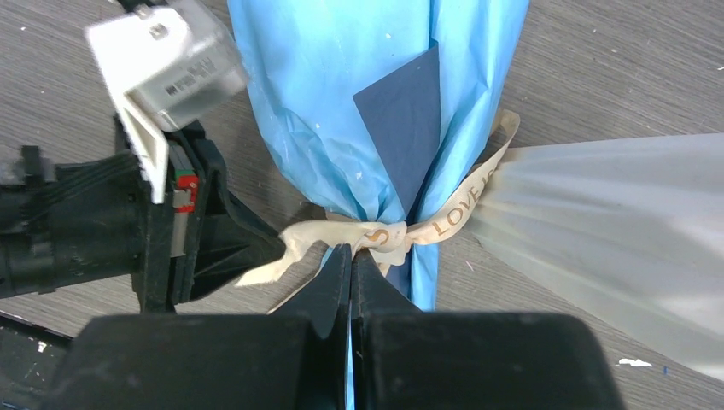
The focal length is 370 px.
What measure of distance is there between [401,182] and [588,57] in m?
0.203

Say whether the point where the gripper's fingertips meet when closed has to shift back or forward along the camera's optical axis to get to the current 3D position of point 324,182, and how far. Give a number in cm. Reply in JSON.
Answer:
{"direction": "forward", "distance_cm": 8.6}

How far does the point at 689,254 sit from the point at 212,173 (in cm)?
17.8

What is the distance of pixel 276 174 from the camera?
0.284 meters

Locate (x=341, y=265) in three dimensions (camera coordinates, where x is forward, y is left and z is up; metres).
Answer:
(0.118, 0.005, -0.018)

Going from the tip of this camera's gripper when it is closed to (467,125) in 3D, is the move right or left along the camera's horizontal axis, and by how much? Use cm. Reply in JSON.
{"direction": "right", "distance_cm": 6.0}

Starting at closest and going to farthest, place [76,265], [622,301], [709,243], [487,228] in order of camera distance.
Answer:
1. [709,243]
2. [622,301]
3. [76,265]
4. [487,228]

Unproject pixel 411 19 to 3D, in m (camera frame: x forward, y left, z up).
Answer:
(0.194, -0.028, 0.101)

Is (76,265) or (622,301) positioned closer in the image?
(622,301)

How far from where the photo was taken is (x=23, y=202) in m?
0.143

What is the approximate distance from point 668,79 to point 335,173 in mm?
270

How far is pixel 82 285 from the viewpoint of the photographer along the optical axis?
0.955 feet

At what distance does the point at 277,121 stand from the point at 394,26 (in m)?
0.096

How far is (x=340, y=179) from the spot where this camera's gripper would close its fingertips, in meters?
0.091

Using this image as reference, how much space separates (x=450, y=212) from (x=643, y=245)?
0.316ft

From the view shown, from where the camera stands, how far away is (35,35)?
26.7 centimetres

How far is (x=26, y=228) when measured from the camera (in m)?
0.143

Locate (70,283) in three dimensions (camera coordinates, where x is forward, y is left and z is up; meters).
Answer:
(0.163, 0.128, -0.033)

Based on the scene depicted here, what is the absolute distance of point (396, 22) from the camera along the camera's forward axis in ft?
0.645

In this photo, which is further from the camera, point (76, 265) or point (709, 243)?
point (76, 265)

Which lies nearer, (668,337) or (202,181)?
(668,337)

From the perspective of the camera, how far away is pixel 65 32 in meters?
0.267

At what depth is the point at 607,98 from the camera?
0.927 feet

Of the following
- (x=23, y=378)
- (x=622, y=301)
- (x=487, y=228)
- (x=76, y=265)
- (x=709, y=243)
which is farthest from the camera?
(x=23, y=378)

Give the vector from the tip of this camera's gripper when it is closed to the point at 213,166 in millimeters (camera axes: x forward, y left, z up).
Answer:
(20, 63, 38)

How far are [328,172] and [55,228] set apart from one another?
138 millimetres

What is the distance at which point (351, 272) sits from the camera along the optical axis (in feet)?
0.369
